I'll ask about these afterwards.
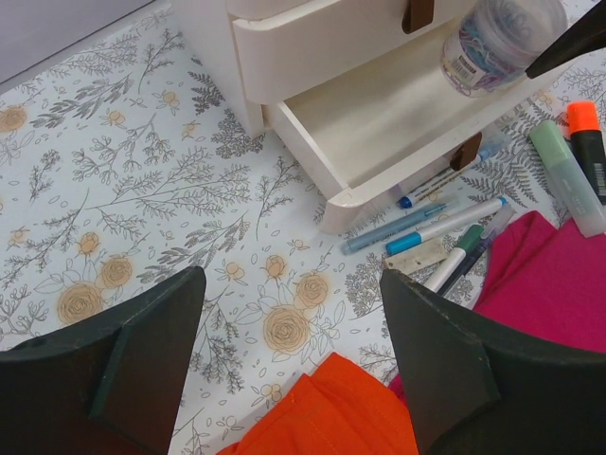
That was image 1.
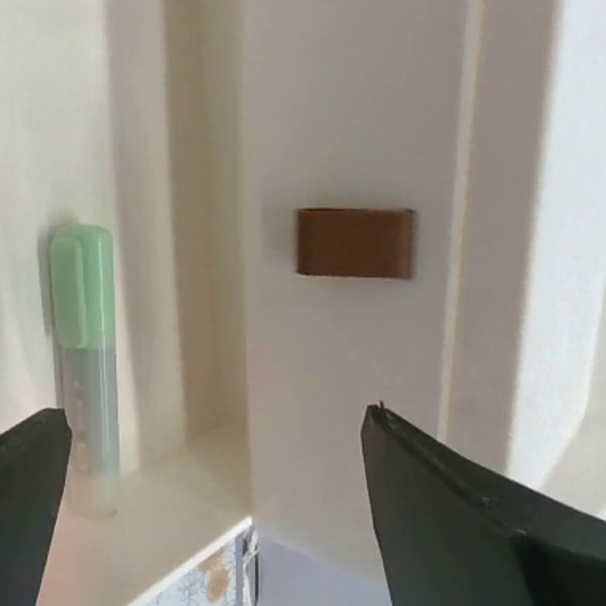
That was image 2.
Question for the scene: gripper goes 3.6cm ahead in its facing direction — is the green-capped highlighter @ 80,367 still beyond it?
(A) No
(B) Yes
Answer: B
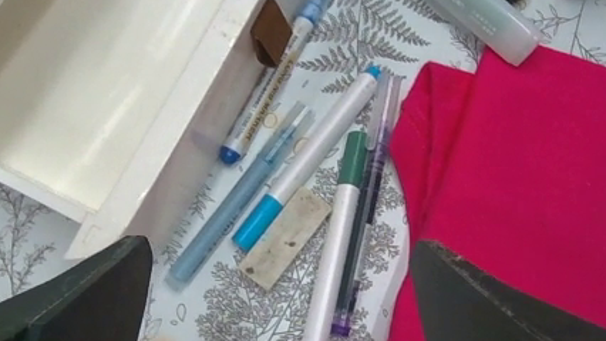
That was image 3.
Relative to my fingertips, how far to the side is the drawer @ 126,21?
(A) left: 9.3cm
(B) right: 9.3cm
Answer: A
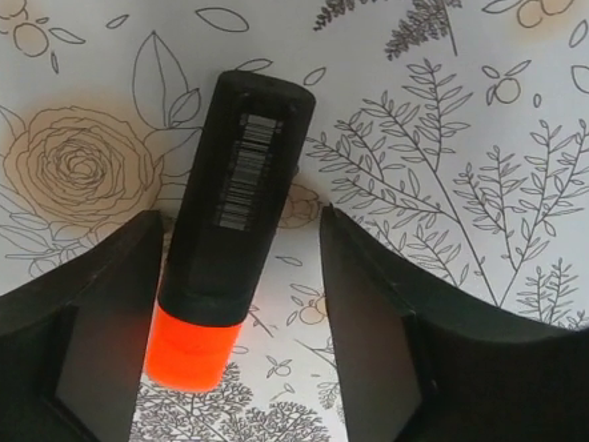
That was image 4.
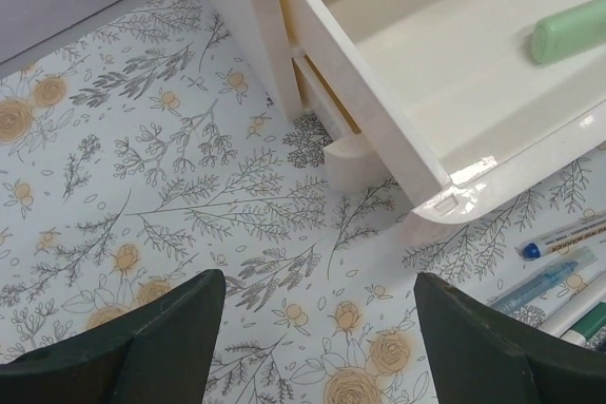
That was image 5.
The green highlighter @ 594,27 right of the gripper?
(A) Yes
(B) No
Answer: A
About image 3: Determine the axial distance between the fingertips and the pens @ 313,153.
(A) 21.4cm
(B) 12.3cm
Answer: B
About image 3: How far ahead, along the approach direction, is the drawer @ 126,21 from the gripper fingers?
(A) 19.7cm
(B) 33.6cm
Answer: A
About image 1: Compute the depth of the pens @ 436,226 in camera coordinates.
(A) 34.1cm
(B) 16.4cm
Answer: A
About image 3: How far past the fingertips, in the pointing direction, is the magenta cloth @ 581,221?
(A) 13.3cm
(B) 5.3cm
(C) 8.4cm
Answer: C
